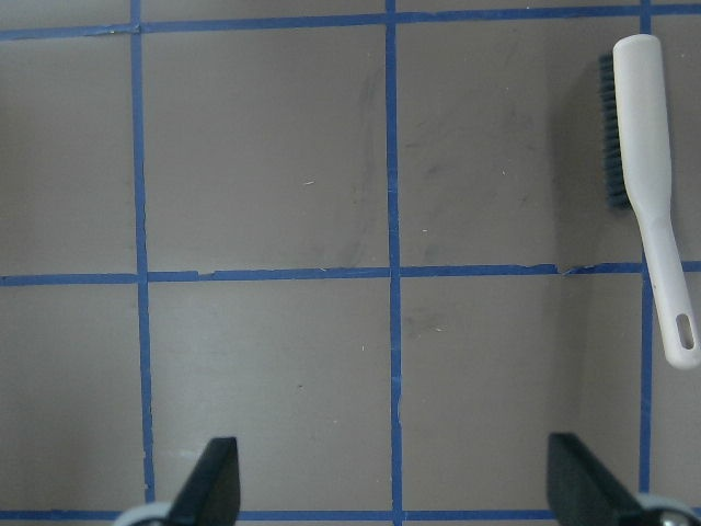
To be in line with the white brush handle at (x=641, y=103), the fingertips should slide 22.2 cm to the right.
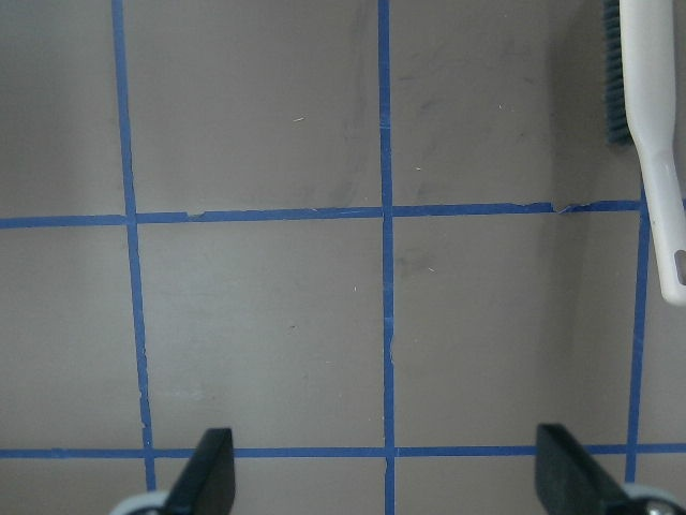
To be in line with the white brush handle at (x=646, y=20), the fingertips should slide 22.0 cm to the right.
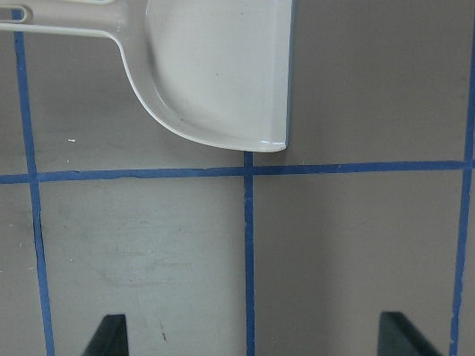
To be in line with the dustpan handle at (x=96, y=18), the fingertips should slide 12.9 cm to the left.
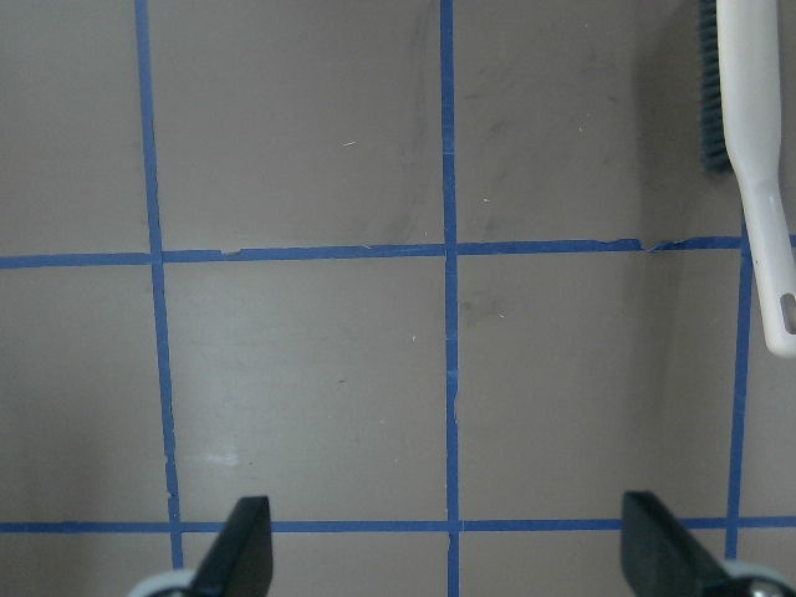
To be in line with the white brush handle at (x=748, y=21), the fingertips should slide 22.1 cm to the right.
